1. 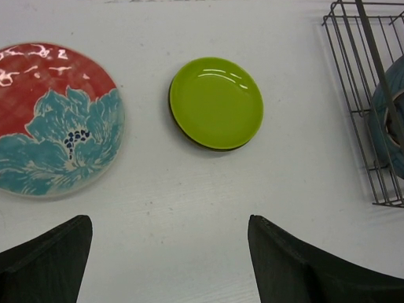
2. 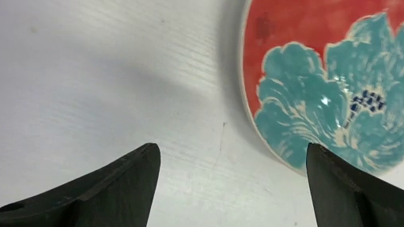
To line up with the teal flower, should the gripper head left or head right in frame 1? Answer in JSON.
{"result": "left"}
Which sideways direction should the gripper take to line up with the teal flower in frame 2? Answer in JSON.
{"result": "right"}
